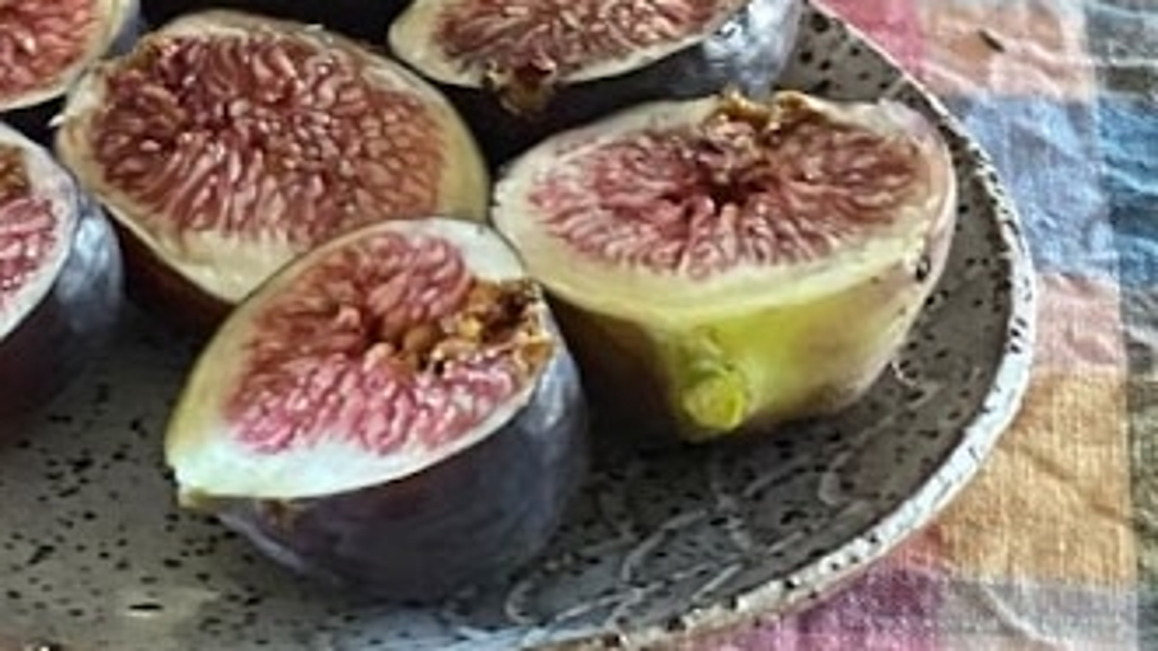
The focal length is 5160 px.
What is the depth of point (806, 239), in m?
0.575
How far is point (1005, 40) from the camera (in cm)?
70.1
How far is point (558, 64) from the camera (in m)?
0.606
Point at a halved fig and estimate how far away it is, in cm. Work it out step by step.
Pixel: (736, 253)
Edge pixels: (533, 271), (953, 229)
Size in pixels = sqrt((953 - 533)**2 + (271 - 229)**2) = 422 px
Physical size ~ 4.7 cm
Distance = focal length * physical size / size in pixels = 5160 * 4.7 / 422 = 57.5 cm
